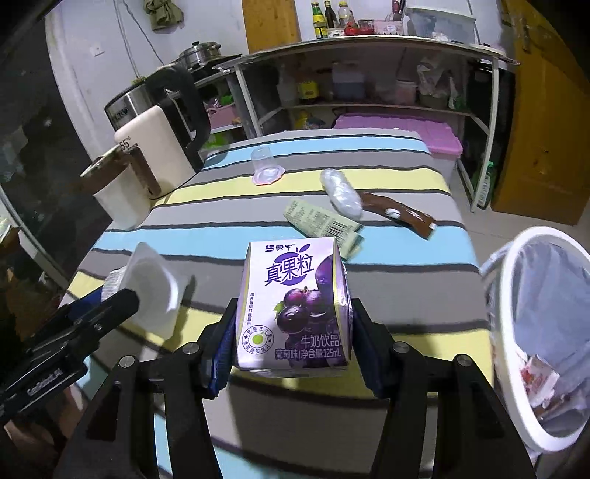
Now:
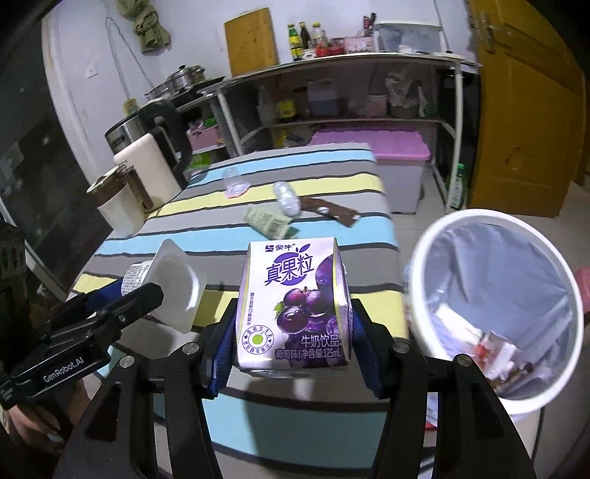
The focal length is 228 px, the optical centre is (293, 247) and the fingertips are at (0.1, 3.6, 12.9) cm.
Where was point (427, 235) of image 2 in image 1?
[509, 256]
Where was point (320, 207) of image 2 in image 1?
[389, 209]
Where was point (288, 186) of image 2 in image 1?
[342, 176]
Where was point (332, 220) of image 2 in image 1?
[403, 226]
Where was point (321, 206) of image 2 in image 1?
[389, 207]
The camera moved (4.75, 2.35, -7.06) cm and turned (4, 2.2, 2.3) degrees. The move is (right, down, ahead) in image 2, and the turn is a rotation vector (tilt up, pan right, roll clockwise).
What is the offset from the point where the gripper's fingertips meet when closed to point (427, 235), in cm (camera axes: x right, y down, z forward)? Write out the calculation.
Match in image 1: (509, 256)
Lens distortion: too large to triangulate
Estimated depth ≈ 21.0 cm
Right of the camera ≈ 14.2 cm
Down from the camera ≈ -1.3 cm
From the fingertips = (right, down, depth) - fingertips = (14.2, -1.3, 21.0) - (0.1, 3.6, 12.9) = (14.1, -4.9, 8.1) cm
Would closing now pinch that exact spot? no
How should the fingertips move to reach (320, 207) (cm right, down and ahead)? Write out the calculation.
Match in image 1: (389, 209)
Lens distortion: too large to triangulate
Estimated depth ≈ 27.3 cm
Right of the camera = (x - centre x) · depth / focal length = (320 - 293) · 27.3 / 228 = 3.2 cm
Down from the camera = (y - centre y) · depth / focal length = (207 - 247) · 27.3 / 228 = -4.8 cm
From the fingertips = (right, down, depth) - fingertips = (3.2, -4.8, 27.3) - (0.1, 3.6, 12.9) = (3.1, -8.4, 14.4) cm
Would closing now pinch that exact spot? no
